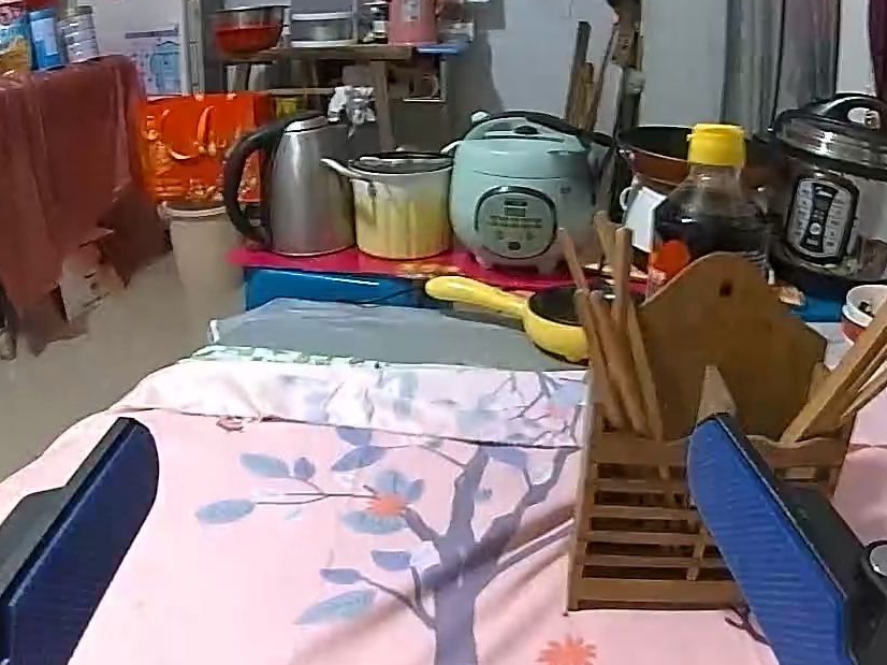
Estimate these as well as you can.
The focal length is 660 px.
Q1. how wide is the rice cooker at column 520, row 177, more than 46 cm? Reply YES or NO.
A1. NO

